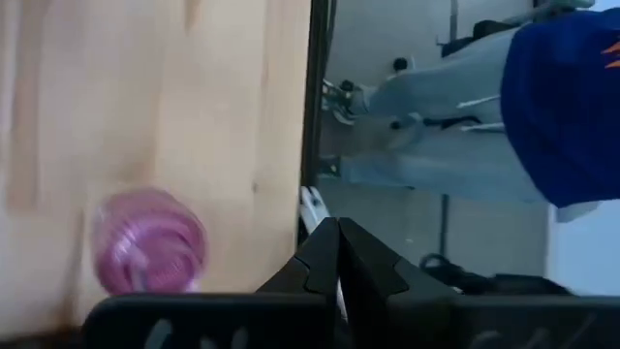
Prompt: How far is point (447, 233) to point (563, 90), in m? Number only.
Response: 1.46

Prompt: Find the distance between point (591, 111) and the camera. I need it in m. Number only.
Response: 0.55

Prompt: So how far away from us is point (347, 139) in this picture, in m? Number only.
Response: 1.48

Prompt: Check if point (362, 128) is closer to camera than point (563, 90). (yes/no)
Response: no

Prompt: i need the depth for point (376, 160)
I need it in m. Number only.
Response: 1.26

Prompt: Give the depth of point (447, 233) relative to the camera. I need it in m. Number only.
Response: 1.91

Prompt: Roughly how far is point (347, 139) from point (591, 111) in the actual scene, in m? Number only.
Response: 0.98

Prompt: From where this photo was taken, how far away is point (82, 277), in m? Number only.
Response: 0.23

